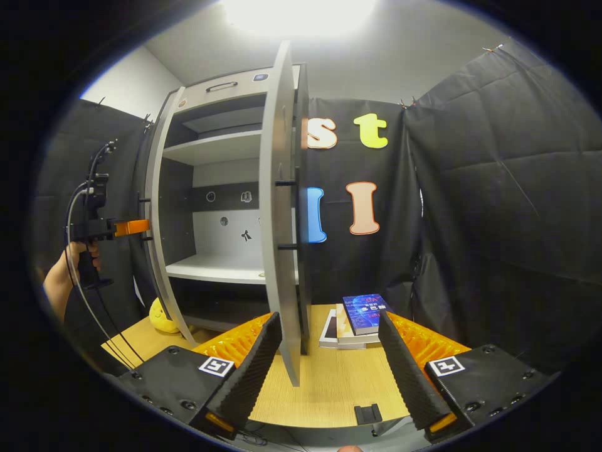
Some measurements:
deeper object, point (x=269, y=250) vs point (x=474, y=201):
point (x=474, y=201)
deeper object, point (x=405, y=107) vs point (x=244, y=319):
point (x=405, y=107)
deeper object, point (x=394, y=276) vs point (x=167, y=247):
point (x=394, y=276)
